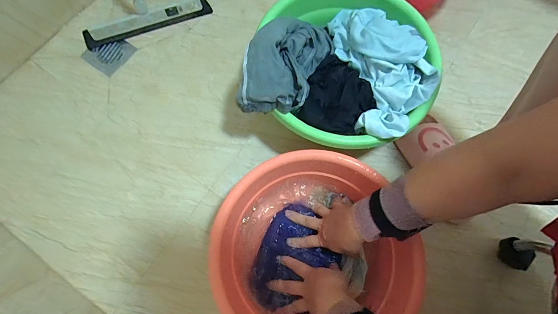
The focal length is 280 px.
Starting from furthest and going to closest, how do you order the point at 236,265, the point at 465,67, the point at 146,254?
the point at 465,67 → the point at 146,254 → the point at 236,265

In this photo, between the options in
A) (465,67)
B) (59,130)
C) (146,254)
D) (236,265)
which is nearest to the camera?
(236,265)

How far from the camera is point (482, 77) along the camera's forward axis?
681mm

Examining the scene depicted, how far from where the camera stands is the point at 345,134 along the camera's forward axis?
19.92 inches

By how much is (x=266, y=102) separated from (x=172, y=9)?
0.403m

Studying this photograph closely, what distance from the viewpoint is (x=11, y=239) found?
54.3 cm

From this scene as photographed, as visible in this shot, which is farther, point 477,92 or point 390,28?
point 477,92

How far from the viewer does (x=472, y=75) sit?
2.244ft

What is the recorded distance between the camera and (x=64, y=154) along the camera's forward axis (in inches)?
24.05

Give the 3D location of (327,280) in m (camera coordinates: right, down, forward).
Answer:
(0.074, 0.189, 0.429)

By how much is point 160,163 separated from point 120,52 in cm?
31.0

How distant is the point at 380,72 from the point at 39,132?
74.2 cm

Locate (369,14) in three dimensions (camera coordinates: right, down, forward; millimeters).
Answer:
(173, -273, 537)

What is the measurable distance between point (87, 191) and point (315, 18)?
2.080 ft

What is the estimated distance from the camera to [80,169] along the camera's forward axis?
0.603m

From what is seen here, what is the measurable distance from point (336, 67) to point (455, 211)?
1.070ft

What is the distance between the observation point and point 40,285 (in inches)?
19.06

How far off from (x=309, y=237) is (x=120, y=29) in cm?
64.9

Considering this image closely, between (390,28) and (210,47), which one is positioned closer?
(390,28)

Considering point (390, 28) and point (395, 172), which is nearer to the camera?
point (390, 28)

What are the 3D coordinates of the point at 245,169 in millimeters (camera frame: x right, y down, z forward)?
(-73, 28, 616)

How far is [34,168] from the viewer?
1.976 feet

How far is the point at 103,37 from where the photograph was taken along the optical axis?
674 millimetres
